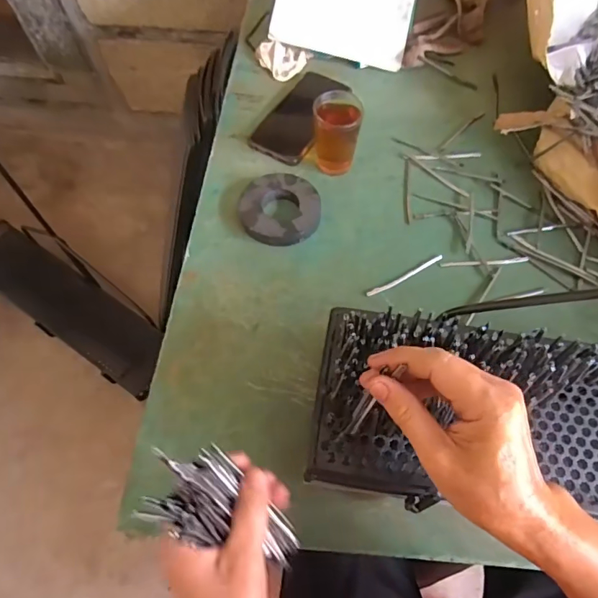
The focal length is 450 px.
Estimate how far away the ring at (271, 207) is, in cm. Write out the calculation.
Edges: (237, 209), (321, 209)
Physical span across the view ≈ 10.1 cm
Apparent span = 321 - 237 = 84 px
Depth = focal length * physical span / apparent span = 450 * 10.1 / 84 = 54.1 cm
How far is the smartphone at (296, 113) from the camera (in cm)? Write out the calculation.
Edges: (325, 76), (269, 156)
Physical span across the view ≈ 13.3 cm
Apparent span = sqrt((325 - 269)^2 + (156 - 76)^2) = 98 px
Depth = focal length * physical span / apparent span = 450 * 13.3 / 98 = 61.1 cm
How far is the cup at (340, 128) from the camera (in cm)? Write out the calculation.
Edges: (337, 90), (337, 176)
Physical span across the view ≈ 10.6 cm
Apparent span = 176 - 90 = 86 px
Depth = focal length * physical span / apparent span = 450 * 10.6 / 86 = 55.5 cm
